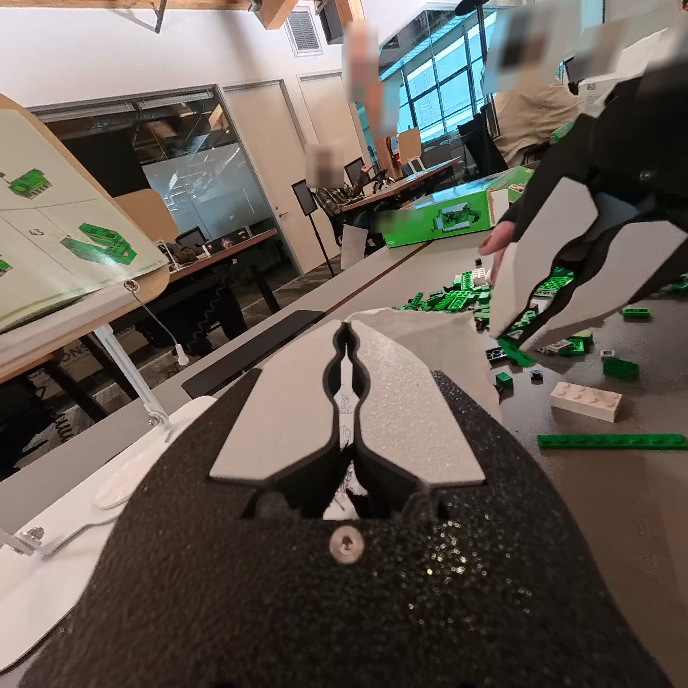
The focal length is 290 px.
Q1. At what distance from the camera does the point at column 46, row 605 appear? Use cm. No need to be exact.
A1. 20 centimeters

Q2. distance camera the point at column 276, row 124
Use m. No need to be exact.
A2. 3.94 meters

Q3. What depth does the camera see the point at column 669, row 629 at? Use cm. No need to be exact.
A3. 10 centimeters

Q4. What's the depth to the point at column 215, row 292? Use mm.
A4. 1598 millimeters

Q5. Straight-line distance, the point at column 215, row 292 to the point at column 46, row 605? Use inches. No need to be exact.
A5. 61 inches

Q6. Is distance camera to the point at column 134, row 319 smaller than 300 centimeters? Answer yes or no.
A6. yes

